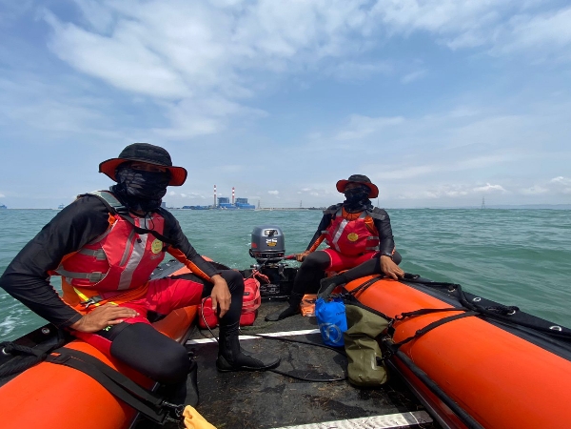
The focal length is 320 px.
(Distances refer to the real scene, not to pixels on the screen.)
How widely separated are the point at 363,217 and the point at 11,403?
138 inches

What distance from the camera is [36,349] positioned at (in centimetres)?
169

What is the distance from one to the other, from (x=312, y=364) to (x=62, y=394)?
172 centimetres

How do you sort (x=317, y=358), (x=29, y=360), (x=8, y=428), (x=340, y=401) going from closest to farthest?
(x=8, y=428) < (x=29, y=360) < (x=340, y=401) < (x=317, y=358)

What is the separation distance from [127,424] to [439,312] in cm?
205

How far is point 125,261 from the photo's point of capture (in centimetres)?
201

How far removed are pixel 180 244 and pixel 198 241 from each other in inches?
509

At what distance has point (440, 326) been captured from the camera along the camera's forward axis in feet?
6.85

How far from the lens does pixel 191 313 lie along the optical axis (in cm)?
316

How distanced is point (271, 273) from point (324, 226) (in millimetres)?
1088

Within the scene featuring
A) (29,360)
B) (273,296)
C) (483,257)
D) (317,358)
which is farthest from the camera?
(483,257)

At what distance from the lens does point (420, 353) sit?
204cm

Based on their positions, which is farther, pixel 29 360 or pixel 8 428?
pixel 29 360

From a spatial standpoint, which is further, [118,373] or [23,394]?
[118,373]

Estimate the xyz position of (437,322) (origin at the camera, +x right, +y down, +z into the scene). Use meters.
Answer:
(1.01, 0.72, 2.10)

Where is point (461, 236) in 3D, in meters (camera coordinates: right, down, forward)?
(8.57, 1.11, 15.39)

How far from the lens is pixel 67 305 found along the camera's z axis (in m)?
1.76

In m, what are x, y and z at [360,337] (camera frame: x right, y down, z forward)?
(0.56, 0.91, 2.37)

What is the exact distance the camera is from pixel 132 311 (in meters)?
1.90

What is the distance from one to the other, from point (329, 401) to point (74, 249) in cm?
180

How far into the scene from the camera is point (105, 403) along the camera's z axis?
5.00ft

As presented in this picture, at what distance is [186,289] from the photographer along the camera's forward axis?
2.45m

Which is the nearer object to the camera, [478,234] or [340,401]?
[340,401]
